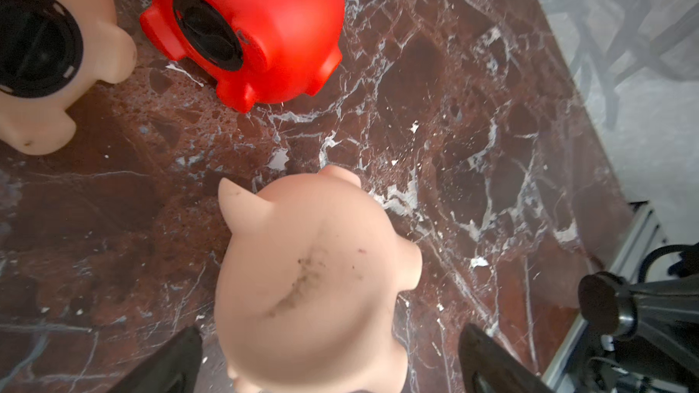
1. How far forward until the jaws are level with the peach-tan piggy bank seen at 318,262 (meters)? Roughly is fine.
Around 0.03 meters
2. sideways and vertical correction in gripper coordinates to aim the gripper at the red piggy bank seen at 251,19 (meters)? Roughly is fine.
Left 0.04 meters, up 0.10 meters
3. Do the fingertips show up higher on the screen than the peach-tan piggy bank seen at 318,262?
No
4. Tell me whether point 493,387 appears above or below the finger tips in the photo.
Below
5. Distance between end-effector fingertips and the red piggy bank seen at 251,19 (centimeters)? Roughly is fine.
Around 14 centimeters
